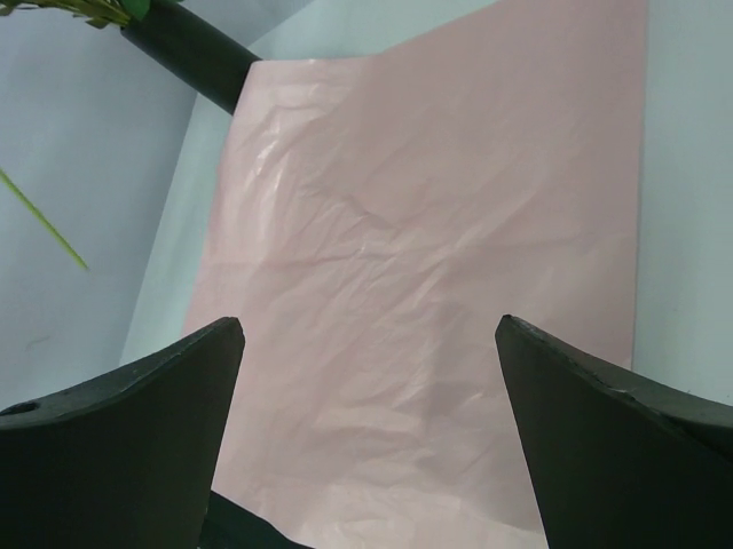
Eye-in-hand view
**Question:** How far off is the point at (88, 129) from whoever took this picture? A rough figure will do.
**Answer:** About 76 centimeters

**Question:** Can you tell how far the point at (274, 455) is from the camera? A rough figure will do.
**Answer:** About 44 centimeters

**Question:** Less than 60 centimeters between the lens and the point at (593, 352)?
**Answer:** Yes

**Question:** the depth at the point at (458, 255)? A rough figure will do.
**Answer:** About 37 centimeters

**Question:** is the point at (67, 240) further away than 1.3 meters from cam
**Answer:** No

